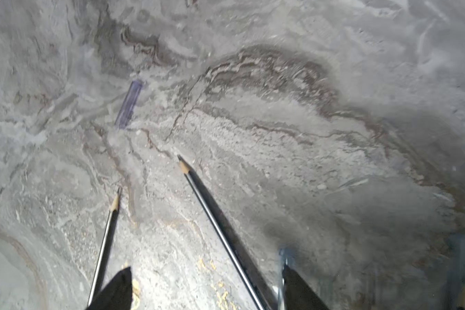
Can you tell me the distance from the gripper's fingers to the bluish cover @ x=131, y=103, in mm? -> 190 millimeters.
